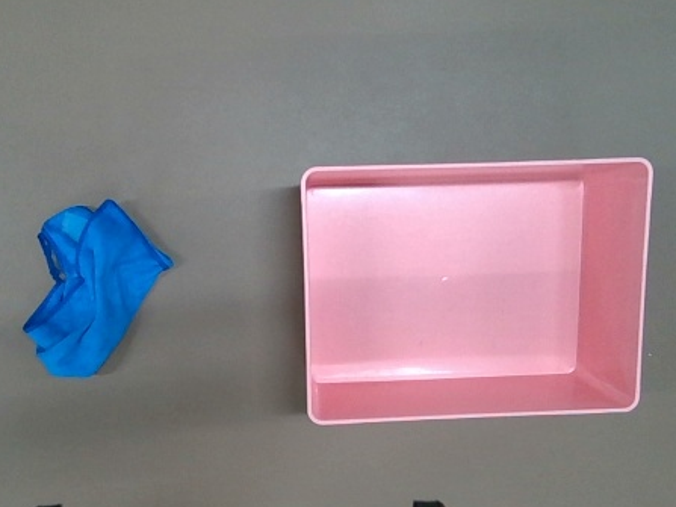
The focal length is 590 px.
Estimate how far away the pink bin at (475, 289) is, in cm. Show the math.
Real span ≈ 32.8 cm
Edges: (305, 295), (642, 286)
Apparent span = √((642 − 305)² + (295 − 286)²) = 337 px
Distance from the camera = focal length × real span ÷ apparent span = 590 × 32.8 ÷ 337 = 57.4 cm
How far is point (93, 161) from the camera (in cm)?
61.5
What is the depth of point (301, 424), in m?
0.66
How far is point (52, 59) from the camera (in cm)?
59.8
